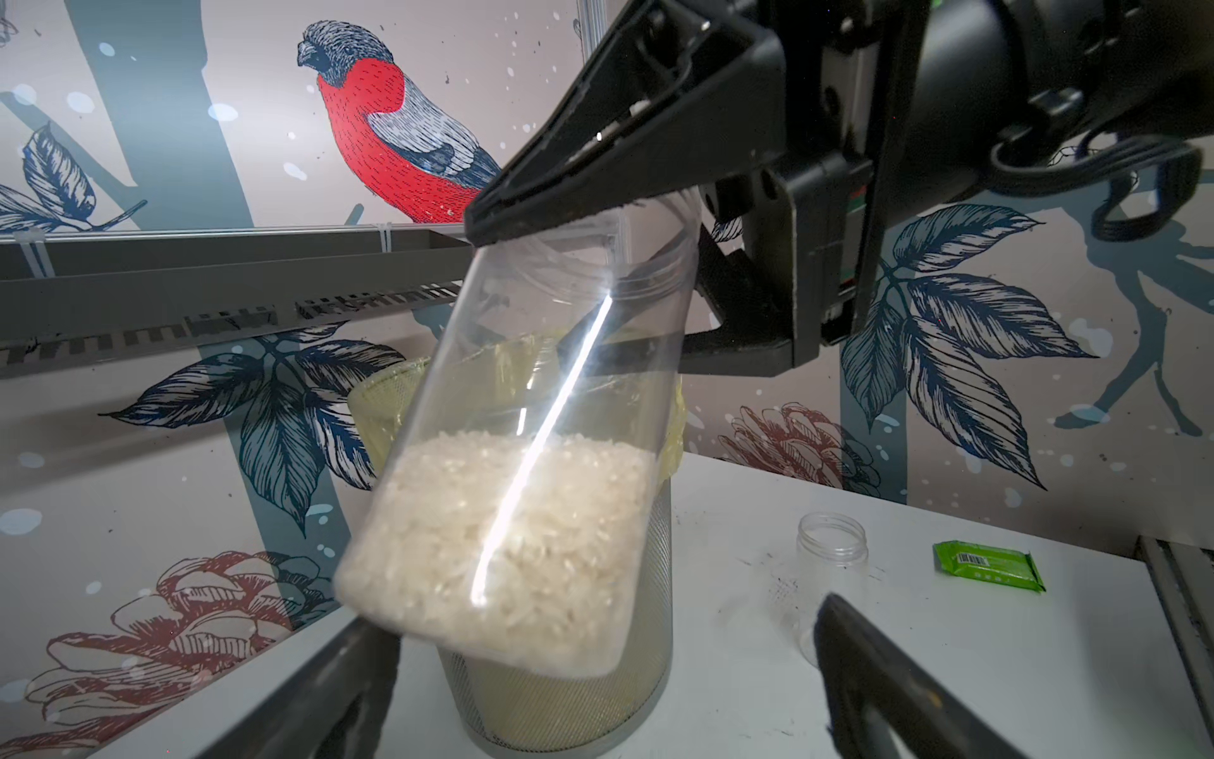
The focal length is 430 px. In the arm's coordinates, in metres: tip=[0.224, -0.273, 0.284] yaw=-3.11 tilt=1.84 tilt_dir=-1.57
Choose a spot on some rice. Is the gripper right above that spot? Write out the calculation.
Rice: at (545, 620)
Going straight down, the gripper lands at: (604, 612)
Error right in the picture ≈ -0.009 m
Error up in the picture ≈ -0.020 m
Picture right, in the arm's axes = (cos(yaw), sin(yaw)) = (cos(-3.11), sin(-3.11)) = (-1.000, -0.032)
Picture up, in the arm's axes = (-sin(yaw), cos(yaw)) = (0.032, -1.000)
Move = error right × picture right + error up × picture up = -0.009 × (-1.000, -0.032) + (-0.020) × (0.032, -1.000) = (0.008, 0.020) m
New position = tip + move = (0.224, -0.273) + (0.008, 0.020) = (0.232, -0.253) m
Length of the move = √(0.008² + 0.020²) = 0.022 m
Lined up (within 0.02 m)? 0.022 ≥ 0.02, so no
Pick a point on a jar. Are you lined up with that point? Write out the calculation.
Jar: at (832, 544)
Going straight down, the gripper lands at: (604, 612)
Error right in the picture ≈ 0.169 m
Error up in the picture ≈ 0.237 m
Picture right, in the arm's axes = (cos(yaw), sin(yaw)) = (cos(-3.11), sin(-3.11)) = (-1.000, -0.032)
Picture up, in the arm's axes = (-sin(yaw), cos(yaw)) = (0.032, -1.000)
Move = error right × picture right + error up × picture up = 0.169 × (-1.000, -0.032) + 0.237 × (0.032, -1.000) = (-0.161, -0.242) m
New position = tip + move = (0.224, -0.273) + (-0.161, -0.242) = (0.063, -0.515) m
Length of the move = √((-0.161)² + (-0.242)²) = 0.291 m
Lined up (within 0.02 m)? 0.291 ≥ 0.02, so no
